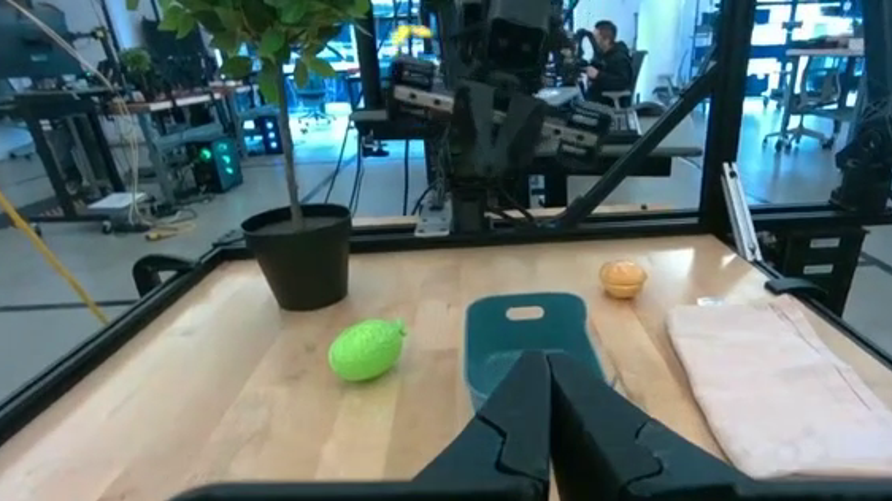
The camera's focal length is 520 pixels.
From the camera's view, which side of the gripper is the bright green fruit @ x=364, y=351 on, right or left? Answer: left
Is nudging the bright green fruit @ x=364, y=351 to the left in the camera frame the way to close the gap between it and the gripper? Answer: no
